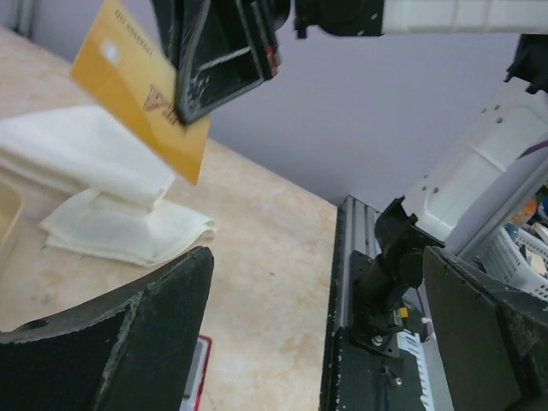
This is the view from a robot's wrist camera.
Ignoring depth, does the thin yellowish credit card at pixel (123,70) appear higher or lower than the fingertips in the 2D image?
higher
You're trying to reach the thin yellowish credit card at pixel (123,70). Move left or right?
left
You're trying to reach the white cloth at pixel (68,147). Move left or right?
left
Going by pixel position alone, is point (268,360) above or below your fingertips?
below
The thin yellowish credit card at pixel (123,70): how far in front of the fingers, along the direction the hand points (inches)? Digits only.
2.9
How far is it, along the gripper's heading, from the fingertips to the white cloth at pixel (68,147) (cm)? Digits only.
24.9
